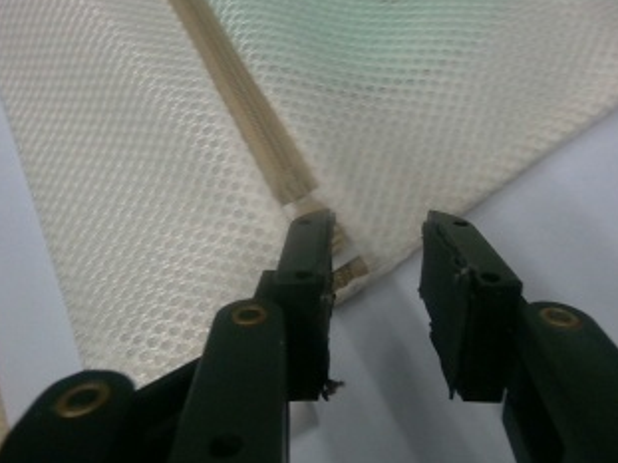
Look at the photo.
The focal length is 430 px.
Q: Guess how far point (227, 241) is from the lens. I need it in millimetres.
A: Approximately 131 mm.
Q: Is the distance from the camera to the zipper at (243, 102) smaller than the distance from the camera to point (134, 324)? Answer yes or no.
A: No.
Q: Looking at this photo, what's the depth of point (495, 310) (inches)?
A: Approximately 2.9 in.
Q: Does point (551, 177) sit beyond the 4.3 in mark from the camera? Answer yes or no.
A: Yes.
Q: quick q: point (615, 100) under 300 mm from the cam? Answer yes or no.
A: Yes.
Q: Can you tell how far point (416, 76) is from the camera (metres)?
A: Approximately 0.159 m.
